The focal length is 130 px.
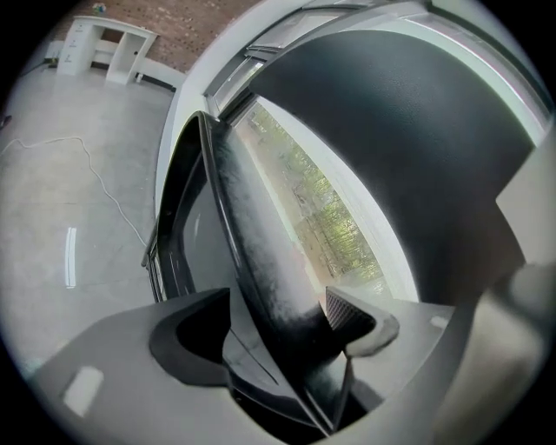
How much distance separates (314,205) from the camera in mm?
470

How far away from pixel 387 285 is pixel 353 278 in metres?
0.12

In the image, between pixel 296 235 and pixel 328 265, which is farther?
pixel 296 235

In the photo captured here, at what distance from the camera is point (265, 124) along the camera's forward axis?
1.979 ft

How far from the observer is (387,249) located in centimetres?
32.5

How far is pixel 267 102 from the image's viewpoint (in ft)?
1.94

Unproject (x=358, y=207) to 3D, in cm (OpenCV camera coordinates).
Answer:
(25.0, -5.1, 37.6)

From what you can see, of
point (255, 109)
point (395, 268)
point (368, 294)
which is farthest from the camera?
point (255, 109)

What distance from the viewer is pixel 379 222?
34.0 centimetres

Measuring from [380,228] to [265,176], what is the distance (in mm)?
515

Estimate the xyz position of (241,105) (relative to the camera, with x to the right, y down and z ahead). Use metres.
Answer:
(-0.228, -0.711, 0.618)

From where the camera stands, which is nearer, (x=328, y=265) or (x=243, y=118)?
(x=328, y=265)

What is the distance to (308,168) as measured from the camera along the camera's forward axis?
478 millimetres

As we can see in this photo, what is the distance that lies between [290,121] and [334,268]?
64.9 centimetres

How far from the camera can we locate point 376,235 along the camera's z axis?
345mm

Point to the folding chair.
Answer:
(253, 234)

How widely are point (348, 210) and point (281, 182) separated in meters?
0.30

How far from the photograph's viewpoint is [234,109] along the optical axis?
24.71 inches
